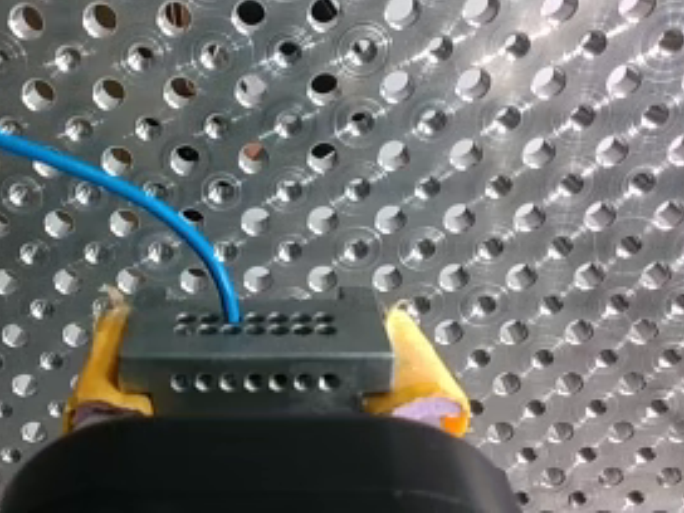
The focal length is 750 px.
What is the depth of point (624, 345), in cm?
24.1
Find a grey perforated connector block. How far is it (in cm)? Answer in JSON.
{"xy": [287, 363], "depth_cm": 11.1}
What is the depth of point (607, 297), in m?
0.23
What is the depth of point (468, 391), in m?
0.25
